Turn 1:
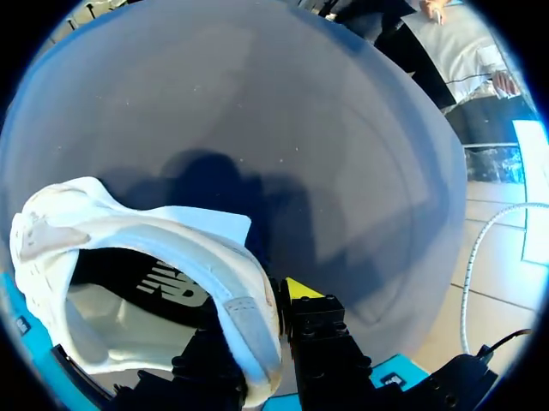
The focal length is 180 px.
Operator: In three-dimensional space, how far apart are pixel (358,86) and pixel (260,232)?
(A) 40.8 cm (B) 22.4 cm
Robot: B
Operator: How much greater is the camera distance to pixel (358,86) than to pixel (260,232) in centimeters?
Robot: 2.5 cm.
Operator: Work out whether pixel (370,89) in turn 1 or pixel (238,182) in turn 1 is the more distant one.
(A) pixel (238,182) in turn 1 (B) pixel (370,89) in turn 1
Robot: B
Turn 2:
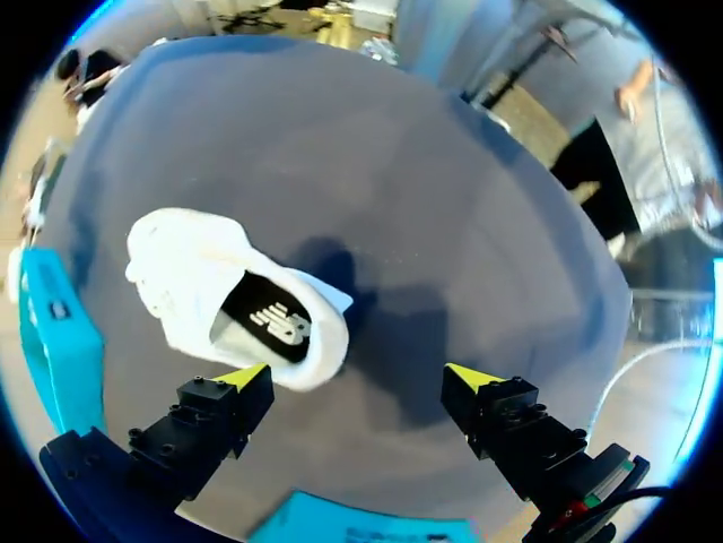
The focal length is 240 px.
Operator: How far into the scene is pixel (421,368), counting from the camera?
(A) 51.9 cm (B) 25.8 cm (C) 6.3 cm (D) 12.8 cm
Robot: B
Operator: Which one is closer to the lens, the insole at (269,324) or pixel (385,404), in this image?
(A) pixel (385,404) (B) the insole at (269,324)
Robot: B
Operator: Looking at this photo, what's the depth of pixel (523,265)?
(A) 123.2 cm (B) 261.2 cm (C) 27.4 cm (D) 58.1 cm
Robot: C
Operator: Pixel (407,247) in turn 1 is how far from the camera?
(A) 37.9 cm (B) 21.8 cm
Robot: B
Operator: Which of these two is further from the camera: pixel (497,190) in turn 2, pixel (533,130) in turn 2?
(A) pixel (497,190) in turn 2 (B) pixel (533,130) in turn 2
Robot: B
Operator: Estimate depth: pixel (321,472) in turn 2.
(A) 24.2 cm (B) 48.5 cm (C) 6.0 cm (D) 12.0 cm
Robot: A
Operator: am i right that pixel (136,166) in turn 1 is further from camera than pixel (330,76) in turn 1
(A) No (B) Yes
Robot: A
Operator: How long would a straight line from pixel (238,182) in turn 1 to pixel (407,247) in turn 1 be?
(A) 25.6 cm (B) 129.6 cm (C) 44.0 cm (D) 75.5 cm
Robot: A
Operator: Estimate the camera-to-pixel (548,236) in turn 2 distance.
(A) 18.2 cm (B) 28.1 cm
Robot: B
